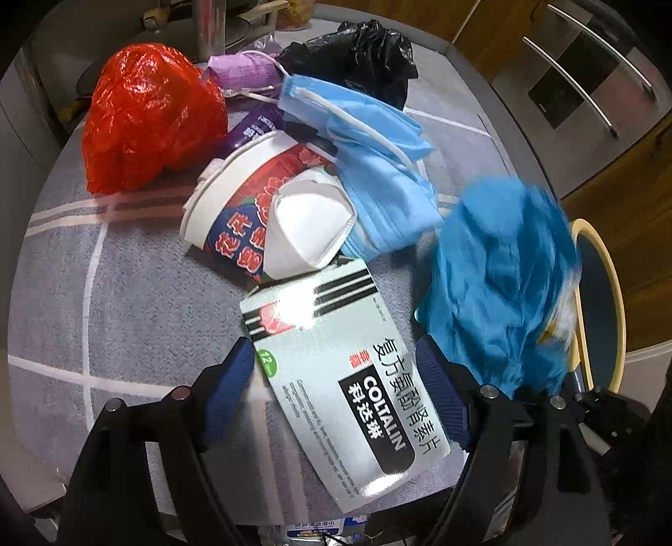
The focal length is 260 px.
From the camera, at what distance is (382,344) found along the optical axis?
12.6 cm

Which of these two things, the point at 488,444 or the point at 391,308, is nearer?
the point at 488,444

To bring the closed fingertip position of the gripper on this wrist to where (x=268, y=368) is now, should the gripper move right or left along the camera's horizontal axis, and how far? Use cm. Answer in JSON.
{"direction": "left", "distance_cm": 2.9}

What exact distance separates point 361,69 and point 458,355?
0.19m

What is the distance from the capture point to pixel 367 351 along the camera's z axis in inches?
4.83

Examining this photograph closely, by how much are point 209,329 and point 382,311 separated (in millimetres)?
94

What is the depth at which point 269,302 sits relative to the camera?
0.12 meters

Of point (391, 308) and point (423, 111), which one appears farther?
point (423, 111)

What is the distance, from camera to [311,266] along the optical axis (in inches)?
5.01

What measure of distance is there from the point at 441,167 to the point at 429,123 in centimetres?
6.7

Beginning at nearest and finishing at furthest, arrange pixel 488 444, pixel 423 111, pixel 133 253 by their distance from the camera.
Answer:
pixel 488 444 → pixel 133 253 → pixel 423 111

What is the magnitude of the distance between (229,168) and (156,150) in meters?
0.04

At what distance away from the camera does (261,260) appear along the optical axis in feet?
0.39

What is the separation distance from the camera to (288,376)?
0.364 ft

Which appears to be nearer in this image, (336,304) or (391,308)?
(336,304)

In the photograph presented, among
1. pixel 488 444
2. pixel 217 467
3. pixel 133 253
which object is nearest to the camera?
pixel 488 444

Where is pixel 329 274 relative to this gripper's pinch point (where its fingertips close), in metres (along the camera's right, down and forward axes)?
(-0.001, -0.035, 0.002)

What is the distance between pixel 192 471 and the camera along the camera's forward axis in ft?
0.14

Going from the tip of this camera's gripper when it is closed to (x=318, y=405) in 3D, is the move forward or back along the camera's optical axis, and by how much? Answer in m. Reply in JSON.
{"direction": "back", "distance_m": 0.021}

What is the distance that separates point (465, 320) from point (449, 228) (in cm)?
5.4

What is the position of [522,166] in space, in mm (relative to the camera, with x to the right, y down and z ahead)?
(625, -361, 625)

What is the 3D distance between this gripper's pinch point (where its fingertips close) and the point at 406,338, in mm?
50

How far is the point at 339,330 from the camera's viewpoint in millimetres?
124

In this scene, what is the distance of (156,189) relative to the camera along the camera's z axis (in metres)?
0.14

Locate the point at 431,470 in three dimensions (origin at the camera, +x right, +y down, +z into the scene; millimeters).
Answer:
(65, 127, 124)

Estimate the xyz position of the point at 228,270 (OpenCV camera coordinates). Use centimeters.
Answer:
(-6.0, -0.3, 14.1)

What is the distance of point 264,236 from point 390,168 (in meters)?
0.08
